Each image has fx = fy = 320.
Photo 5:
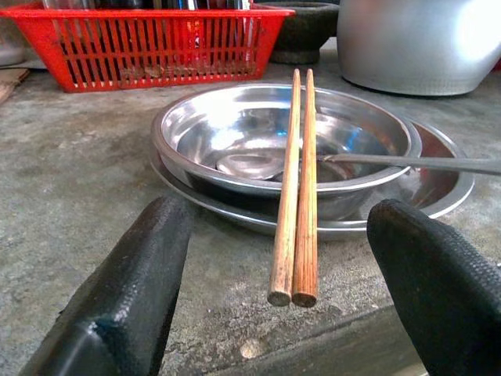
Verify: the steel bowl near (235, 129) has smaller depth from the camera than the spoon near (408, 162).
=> no
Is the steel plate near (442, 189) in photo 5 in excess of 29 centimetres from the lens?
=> no
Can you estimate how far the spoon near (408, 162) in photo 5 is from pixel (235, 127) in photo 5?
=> approx. 12.3 centimetres
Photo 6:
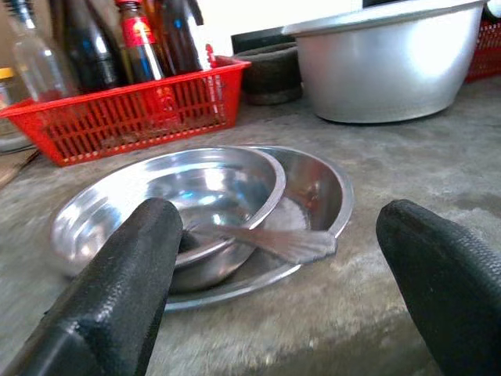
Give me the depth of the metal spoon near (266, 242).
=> approx. 15.4 centimetres
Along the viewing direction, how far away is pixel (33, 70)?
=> approx. 38.6 centimetres
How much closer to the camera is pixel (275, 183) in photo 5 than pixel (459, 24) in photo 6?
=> 17.2 centimetres
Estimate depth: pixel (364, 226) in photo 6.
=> approx. 21.0 centimetres
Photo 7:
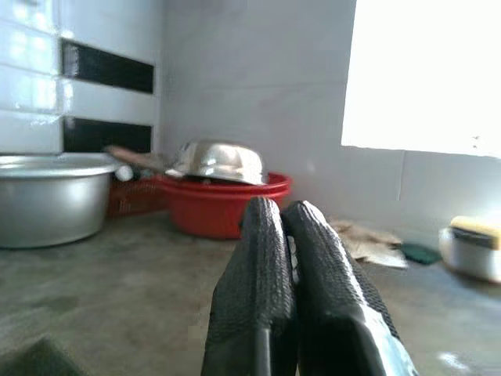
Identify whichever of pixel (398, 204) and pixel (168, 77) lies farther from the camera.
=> pixel (168, 77)
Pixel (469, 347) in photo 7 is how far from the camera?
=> approx. 30.8 centimetres
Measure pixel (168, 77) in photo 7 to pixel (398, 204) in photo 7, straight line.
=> approx. 75.1 centimetres
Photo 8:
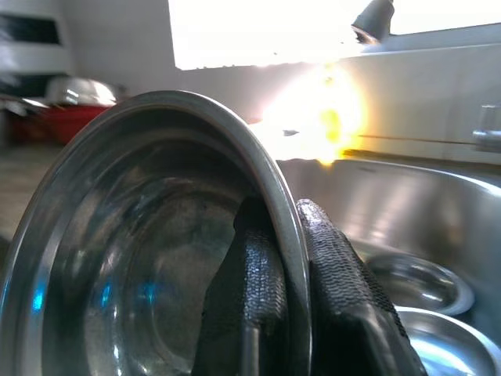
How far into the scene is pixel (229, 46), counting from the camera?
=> approx. 92.7 centimetres
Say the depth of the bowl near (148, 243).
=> approx. 15.3 centimetres
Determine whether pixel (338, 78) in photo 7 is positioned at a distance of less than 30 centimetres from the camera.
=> no
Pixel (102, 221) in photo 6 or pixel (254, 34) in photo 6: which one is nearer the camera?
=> pixel (102, 221) in photo 6
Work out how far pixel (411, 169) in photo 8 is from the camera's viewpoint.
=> approx. 57.5 centimetres
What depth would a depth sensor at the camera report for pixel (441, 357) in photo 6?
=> approx. 7.1 centimetres
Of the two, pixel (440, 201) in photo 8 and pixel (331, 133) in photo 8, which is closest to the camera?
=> pixel (440, 201) in photo 8
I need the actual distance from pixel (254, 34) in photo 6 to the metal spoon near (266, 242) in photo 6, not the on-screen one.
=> approx. 57.0 centimetres
